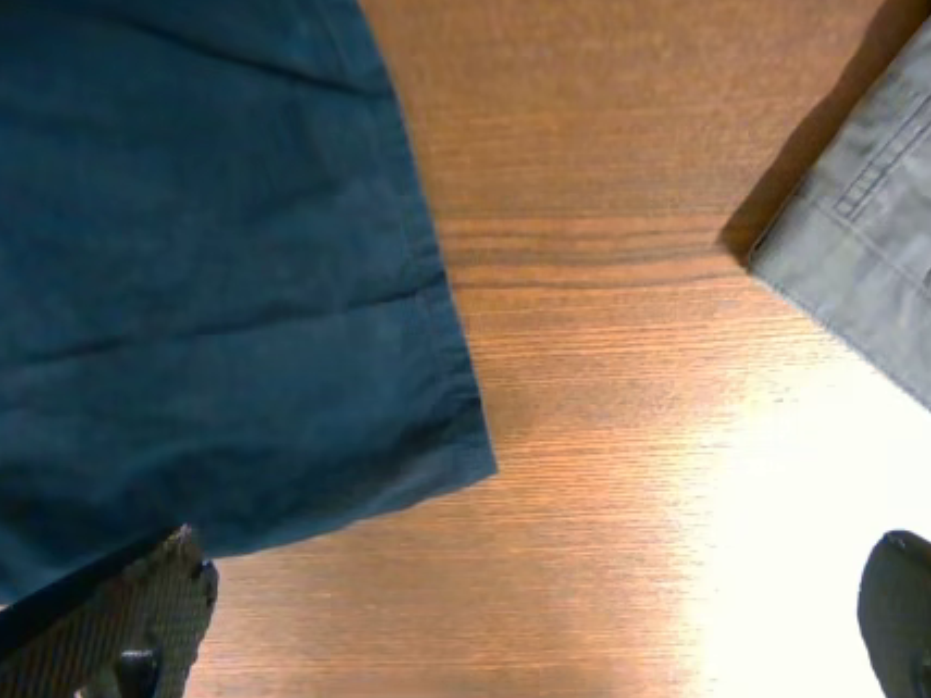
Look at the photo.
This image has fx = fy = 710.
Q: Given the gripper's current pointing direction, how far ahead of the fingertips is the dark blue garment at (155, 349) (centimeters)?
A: 18.8 centimeters
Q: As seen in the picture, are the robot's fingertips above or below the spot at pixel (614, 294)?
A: below
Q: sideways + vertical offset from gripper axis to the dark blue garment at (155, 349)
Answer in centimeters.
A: left 16.0 centimeters, down 6.7 centimeters
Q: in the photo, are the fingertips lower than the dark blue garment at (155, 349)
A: yes
